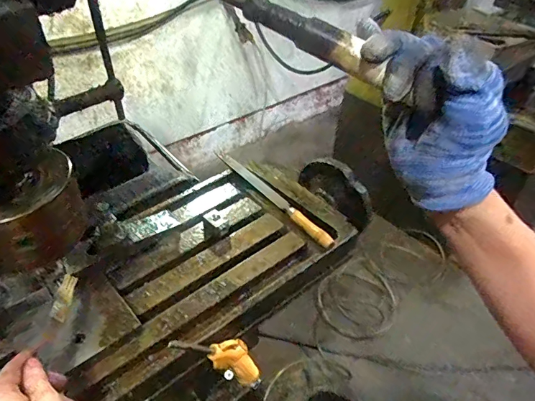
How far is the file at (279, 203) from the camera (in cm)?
65.7
